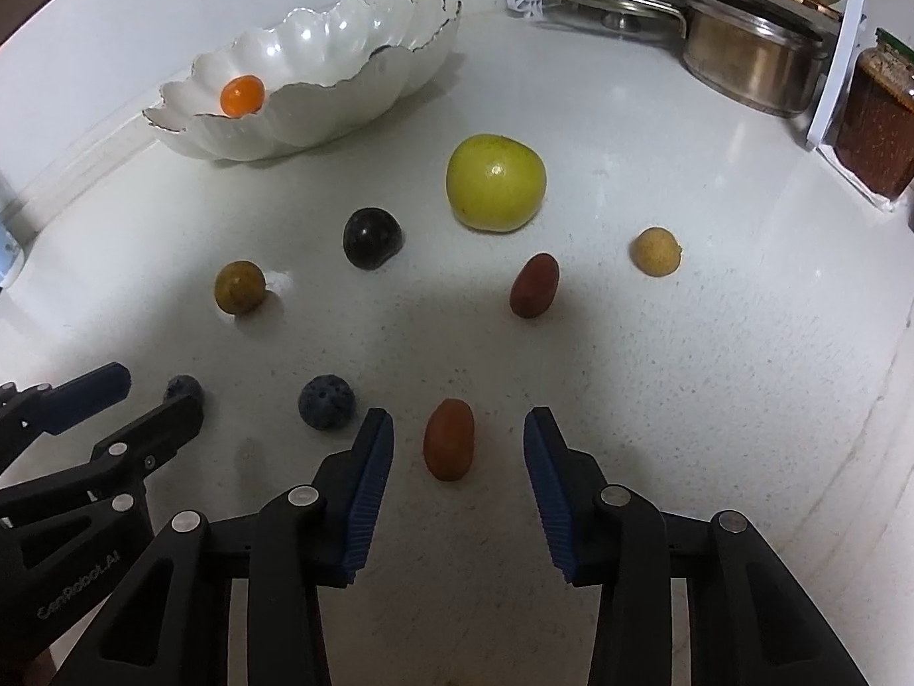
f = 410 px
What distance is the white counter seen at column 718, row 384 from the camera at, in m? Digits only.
0.147
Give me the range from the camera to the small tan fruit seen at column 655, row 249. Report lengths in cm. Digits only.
17.1
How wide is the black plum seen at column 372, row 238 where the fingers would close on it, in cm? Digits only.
3.0
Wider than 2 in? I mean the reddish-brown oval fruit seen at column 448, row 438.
Nope.
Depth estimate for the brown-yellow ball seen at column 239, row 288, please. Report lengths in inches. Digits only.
7.0
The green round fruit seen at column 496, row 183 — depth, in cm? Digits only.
17.5
